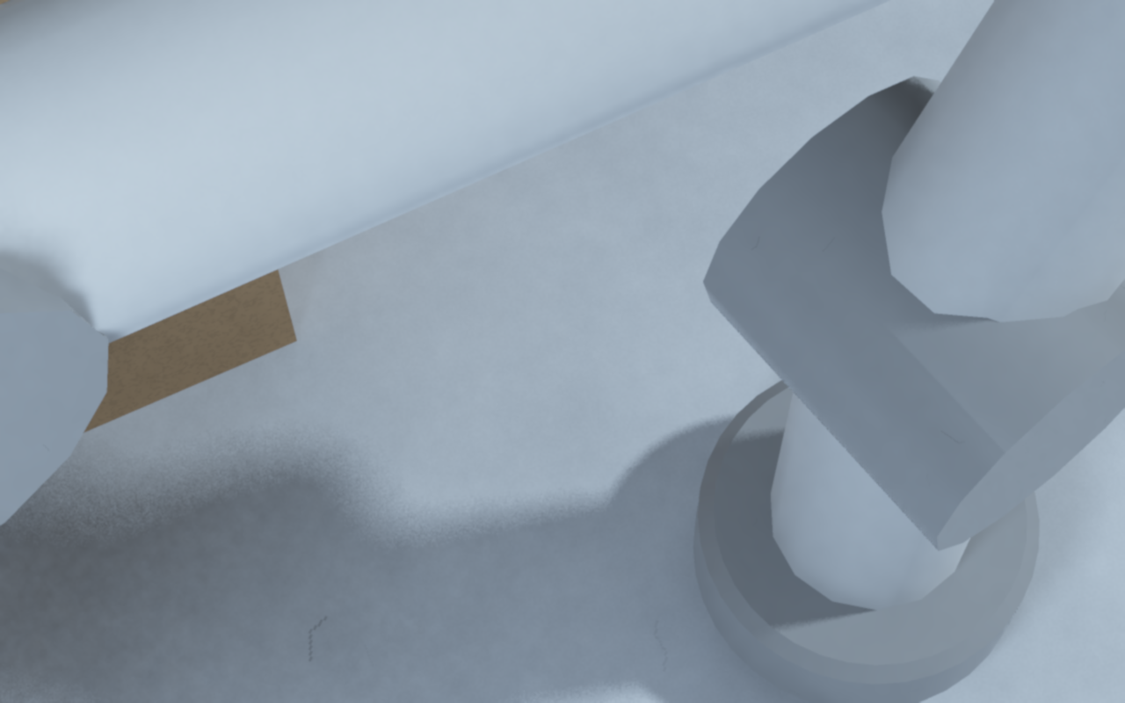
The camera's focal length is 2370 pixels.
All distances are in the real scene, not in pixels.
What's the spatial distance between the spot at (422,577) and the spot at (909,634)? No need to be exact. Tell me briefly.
They're about 14 cm apart.
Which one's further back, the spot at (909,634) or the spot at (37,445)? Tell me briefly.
It's the spot at (909,634).
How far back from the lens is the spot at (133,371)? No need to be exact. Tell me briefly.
The depth is 66 cm.
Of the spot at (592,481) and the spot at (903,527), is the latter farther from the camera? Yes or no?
no
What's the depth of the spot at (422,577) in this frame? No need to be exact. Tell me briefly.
Roughly 66 cm.
